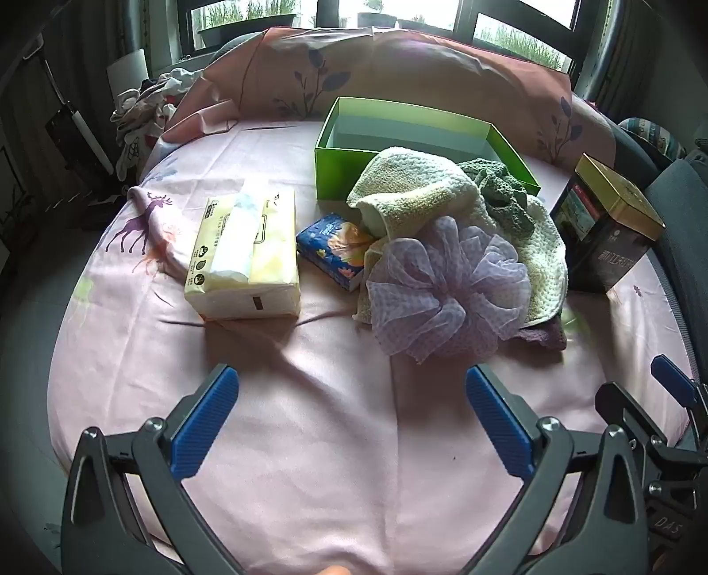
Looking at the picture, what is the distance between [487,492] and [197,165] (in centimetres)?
53.3

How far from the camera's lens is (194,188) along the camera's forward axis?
0.309 m

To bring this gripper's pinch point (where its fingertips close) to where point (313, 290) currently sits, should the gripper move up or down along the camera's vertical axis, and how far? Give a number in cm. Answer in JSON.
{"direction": "up", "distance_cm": 3.3}

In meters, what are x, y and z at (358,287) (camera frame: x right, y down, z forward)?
(0.003, -0.001, 0.244)

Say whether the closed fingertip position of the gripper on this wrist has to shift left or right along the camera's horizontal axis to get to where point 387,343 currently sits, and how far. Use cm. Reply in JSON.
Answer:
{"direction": "right", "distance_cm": 2.1}

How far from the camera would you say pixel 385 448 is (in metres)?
0.165

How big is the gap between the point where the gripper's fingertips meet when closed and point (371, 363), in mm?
78

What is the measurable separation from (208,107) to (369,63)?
332 mm

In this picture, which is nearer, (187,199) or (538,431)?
(538,431)

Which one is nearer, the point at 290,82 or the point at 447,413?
the point at 447,413

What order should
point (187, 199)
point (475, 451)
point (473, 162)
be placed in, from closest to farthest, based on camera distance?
point (475, 451), point (473, 162), point (187, 199)

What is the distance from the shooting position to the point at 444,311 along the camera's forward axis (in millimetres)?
166

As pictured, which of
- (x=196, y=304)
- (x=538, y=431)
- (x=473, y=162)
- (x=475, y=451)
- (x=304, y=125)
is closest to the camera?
(x=538, y=431)

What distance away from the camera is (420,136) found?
0.404 meters

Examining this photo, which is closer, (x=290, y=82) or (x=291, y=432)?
(x=291, y=432)

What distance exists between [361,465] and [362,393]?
54 millimetres

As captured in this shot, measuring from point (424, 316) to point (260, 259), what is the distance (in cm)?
12.3

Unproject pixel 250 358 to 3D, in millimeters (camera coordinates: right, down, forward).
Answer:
(-83, 55, 199)

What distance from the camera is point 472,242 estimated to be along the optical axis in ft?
0.580

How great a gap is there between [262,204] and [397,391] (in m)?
0.188

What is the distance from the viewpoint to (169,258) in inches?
9.23

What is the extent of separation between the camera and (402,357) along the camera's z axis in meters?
0.209

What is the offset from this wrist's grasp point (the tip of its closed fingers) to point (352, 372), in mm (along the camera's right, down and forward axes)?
(-2, 28, 68)

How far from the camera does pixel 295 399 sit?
0.183 meters

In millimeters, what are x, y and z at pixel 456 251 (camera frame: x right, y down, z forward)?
(67, -25, 170)

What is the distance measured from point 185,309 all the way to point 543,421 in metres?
0.267

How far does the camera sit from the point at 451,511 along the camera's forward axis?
13.7 centimetres
